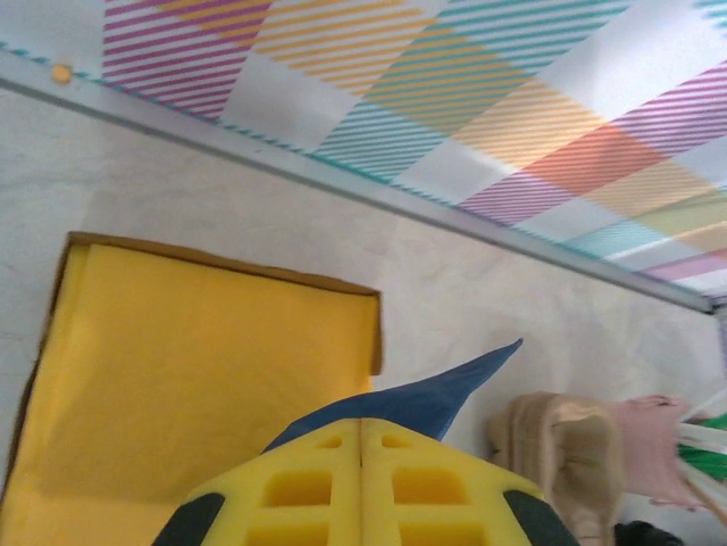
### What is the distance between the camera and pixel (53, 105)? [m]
About 0.305 m

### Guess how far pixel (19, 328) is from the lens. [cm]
About 26.8 cm

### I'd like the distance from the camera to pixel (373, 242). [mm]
About 414 mm

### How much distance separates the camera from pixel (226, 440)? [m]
About 0.285 m

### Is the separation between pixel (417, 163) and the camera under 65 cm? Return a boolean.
True

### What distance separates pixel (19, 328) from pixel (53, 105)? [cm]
About 15.4 cm

